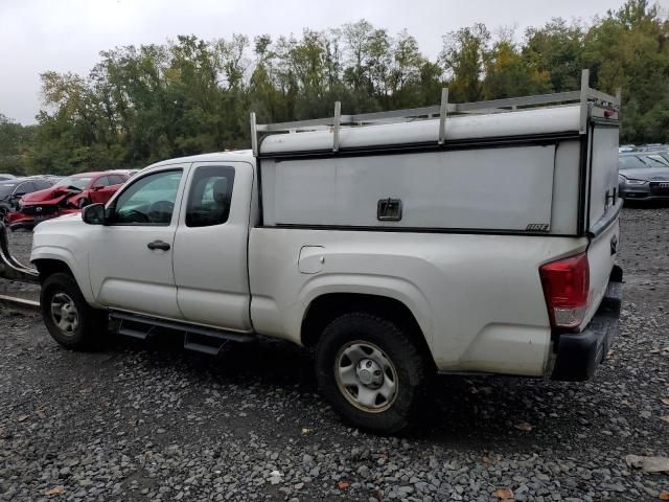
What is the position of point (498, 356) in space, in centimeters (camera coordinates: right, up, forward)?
(92, -59, 321)

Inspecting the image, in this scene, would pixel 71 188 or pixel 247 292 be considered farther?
pixel 71 188

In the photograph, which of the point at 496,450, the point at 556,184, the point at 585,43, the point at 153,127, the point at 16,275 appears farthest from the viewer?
the point at 585,43

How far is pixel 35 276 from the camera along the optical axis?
708 centimetres

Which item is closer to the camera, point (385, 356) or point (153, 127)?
point (385, 356)

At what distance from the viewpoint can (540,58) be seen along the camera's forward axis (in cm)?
7081

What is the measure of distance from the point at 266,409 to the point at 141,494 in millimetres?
1161

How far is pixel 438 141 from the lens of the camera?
10.8 ft

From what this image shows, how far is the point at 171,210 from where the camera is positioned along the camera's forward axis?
470 cm

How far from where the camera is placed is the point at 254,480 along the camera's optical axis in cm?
337

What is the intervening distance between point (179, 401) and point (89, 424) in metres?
0.65

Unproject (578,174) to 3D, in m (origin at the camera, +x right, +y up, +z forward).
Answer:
(1.25, 0.39, 2.95)

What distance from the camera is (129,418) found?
4242 mm

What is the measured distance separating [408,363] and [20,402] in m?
3.26

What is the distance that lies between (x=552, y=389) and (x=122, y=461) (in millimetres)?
3102

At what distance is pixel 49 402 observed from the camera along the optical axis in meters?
4.61

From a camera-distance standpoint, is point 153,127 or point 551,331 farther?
point 153,127

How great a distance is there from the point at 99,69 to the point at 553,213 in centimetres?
6429

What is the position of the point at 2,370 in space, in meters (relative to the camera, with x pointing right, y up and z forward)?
(-3.13, -1.13, 5.41)

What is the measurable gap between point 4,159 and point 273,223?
76.0 meters

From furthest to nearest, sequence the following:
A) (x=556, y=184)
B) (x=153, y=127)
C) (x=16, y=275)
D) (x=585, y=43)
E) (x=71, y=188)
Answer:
1. (x=585, y=43)
2. (x=153, y=127)
3. (x=71, y=188)
4. (x=16, y=275)
5. (x=556, y=184)

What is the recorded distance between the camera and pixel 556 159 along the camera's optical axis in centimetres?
300

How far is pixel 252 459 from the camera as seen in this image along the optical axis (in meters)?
3.59
